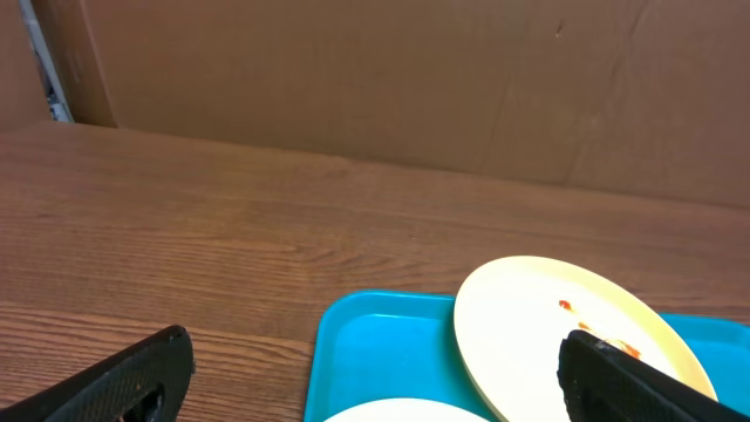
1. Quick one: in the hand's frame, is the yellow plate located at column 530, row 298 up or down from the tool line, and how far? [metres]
0.147 metres down
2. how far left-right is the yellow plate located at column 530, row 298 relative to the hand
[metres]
0.138 metres to the right
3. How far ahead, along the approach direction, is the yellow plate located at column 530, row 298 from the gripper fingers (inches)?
7.9 inches
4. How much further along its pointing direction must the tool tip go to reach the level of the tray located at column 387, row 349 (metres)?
0.148 metres
